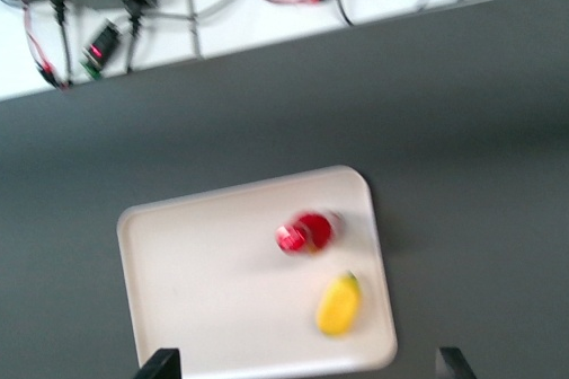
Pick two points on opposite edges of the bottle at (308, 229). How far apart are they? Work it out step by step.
Physical size: about 5.0 cm
Endpoints: (308, 211), (308, 253)
Size in pixels = 253 - 211 = 42 px
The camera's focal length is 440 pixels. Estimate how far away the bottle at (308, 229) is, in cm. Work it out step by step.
Depth = focal length * physical size / size in pixels = 440 * 5.0 / 42 = 52.4 cm
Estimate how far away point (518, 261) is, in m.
0.55
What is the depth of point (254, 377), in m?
0.61
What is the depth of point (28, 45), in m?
0.67
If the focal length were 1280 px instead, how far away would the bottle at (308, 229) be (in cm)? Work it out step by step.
Depth = focal length * physical size / size in pixels = 1280 * 5.0 / 42 = 152.4 cm
